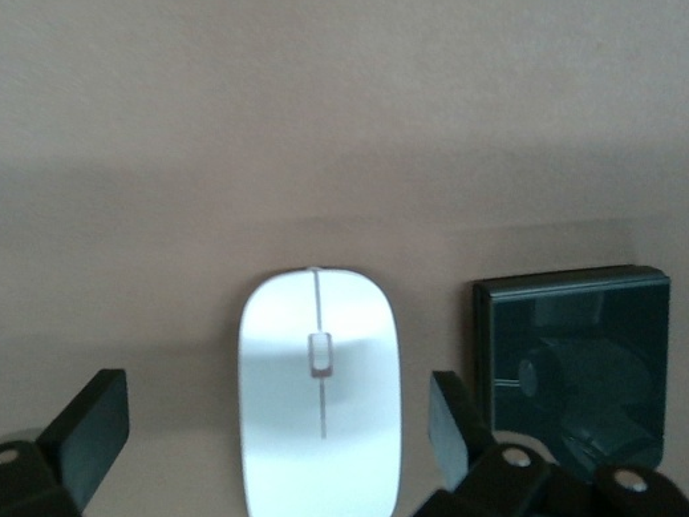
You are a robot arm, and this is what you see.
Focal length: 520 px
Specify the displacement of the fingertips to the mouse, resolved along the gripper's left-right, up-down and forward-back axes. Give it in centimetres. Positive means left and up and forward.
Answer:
-1.4, 0.8, 1.0
